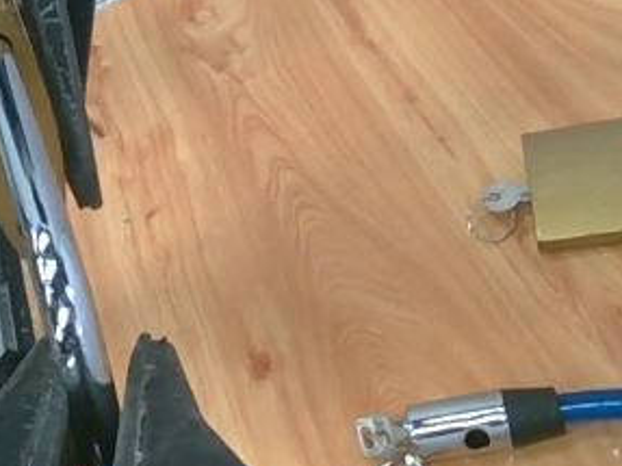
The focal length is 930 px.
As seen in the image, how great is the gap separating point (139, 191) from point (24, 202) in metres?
0.434

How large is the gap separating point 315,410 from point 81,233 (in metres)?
0.198

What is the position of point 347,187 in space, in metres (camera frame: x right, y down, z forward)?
(0.017, -0.025, 0.521)

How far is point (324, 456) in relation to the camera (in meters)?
0.433

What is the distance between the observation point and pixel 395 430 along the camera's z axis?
41.5 cm

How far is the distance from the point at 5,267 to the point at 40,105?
16.27 inches

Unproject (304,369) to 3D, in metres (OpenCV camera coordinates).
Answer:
(-0.005, 0.067, 0.462)

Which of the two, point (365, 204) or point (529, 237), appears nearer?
point (529, 237)

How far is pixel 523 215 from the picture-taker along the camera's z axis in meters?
0.482

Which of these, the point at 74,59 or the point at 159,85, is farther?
the point at 159,85

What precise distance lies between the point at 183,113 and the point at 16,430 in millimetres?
506

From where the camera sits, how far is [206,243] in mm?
524

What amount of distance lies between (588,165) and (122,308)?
249 millimetres

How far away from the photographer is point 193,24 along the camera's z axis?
2.109 ft

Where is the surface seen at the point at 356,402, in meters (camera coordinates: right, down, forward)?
(0.019, 0.079, 0.445)

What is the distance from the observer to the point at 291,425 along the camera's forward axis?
44.6 centimetres

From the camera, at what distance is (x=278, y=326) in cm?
48.1

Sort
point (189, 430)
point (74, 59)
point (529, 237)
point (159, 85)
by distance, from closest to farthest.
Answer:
1. point (189, 430)
2. point (74, 59)
3. point (529, 237)
4. point (159, 85)

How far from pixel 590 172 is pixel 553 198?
0.84 inches

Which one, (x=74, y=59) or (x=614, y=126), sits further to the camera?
(x=614, y=126)

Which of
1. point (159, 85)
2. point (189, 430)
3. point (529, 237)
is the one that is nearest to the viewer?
point (189, 430)

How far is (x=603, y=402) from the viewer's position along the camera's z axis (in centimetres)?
40.1

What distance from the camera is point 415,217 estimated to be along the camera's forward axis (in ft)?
1.634
